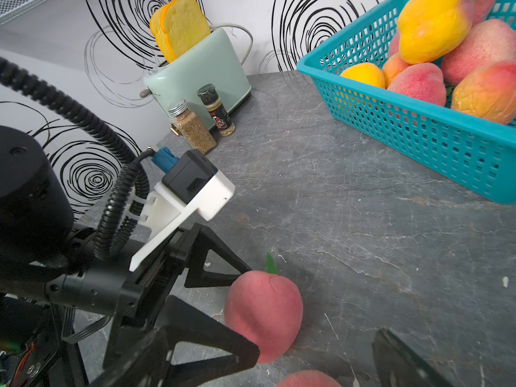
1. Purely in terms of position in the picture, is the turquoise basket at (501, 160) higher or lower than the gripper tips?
The turquoise basket at (501, 160) is higher in the picture.
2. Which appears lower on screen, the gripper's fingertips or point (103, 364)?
Point (103, 364) is lower in the image.
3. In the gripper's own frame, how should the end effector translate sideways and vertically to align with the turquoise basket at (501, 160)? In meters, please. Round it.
Move 0.19m to the right and 0.03m up.
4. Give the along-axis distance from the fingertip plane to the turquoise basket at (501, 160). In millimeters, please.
It's 106mm.
